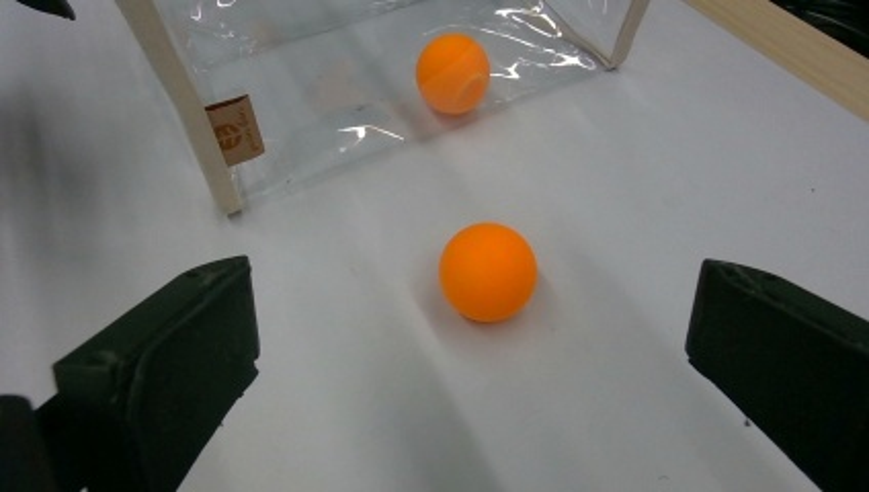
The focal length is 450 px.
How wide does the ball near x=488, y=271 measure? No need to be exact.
Roughly 4 cm
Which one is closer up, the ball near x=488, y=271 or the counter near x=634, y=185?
The ball
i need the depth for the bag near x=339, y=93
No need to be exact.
Roughly 27 cm
